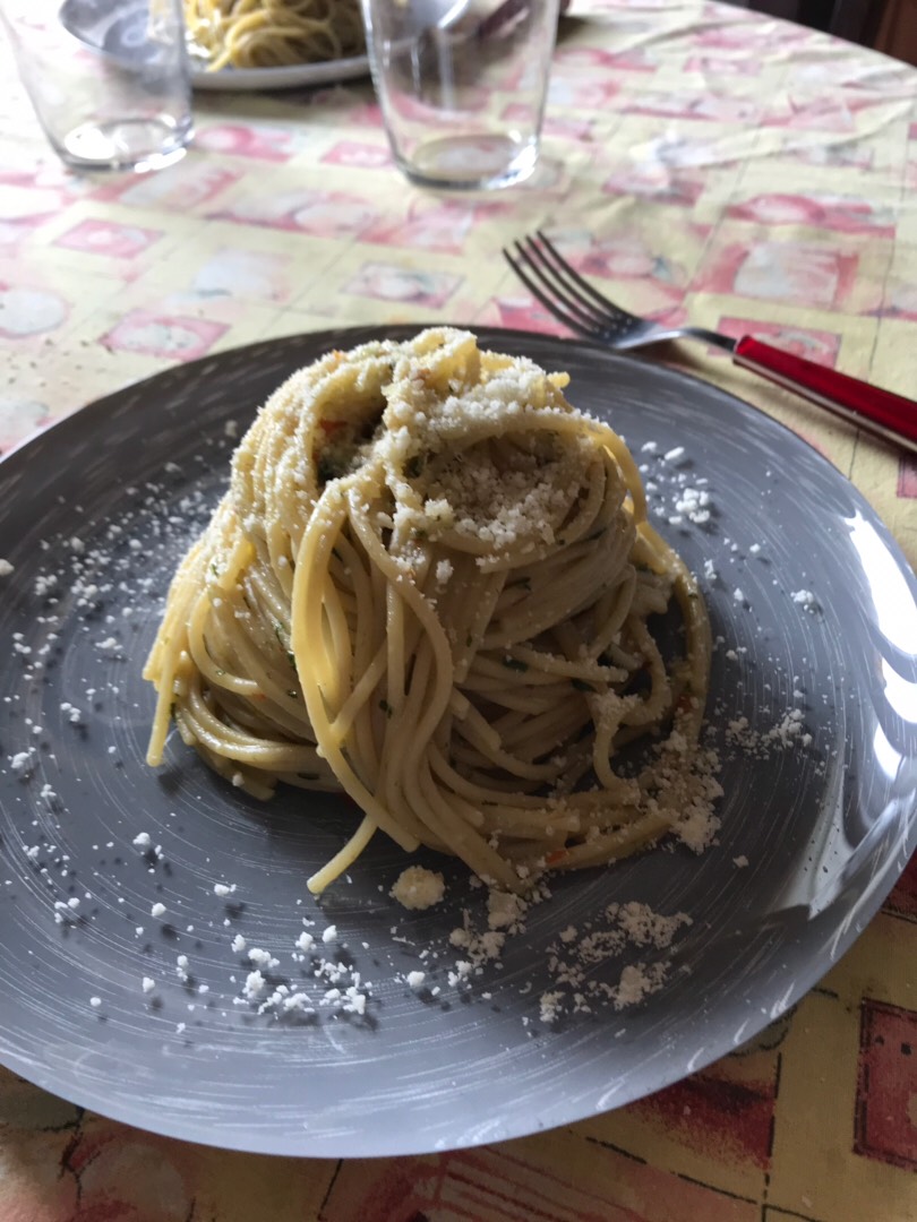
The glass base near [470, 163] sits 22 in from the camera.
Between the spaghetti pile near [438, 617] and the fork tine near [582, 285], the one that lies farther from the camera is the fork tine.
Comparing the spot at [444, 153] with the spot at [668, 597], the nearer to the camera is the spot at [668, 597].
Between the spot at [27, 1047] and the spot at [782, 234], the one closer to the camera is the spot at [27, 1047].
